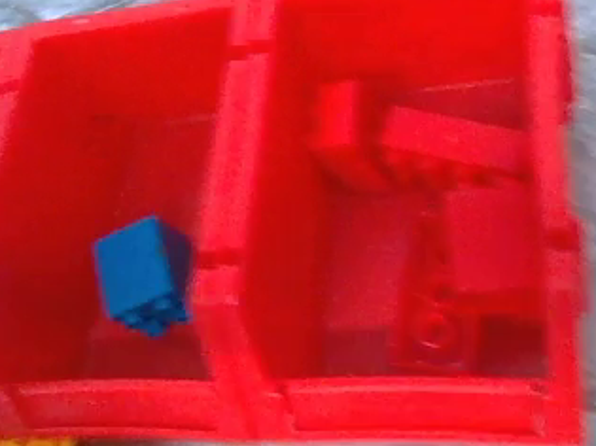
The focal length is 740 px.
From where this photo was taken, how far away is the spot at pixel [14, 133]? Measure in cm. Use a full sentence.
Relative to the camera, the spot at pixel [14, 133] sits at a depth of 33.9 cm.

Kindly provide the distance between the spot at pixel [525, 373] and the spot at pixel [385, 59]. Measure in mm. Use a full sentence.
The real-world distance between the spot at pixel [525, 373] and the spot at pixel [385, 59] is approximately 146 mm.

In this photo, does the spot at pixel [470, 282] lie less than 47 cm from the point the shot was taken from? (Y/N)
Y

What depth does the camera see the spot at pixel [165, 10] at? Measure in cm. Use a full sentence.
Measured from the camera, the spot at pixel [165, 10] is 32.5 cm away.

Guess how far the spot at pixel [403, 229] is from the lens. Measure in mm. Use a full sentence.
The camera is separated from the spot at pixel [403, 229] by 321 mm.

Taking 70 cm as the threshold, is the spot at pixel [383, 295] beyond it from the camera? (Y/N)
N

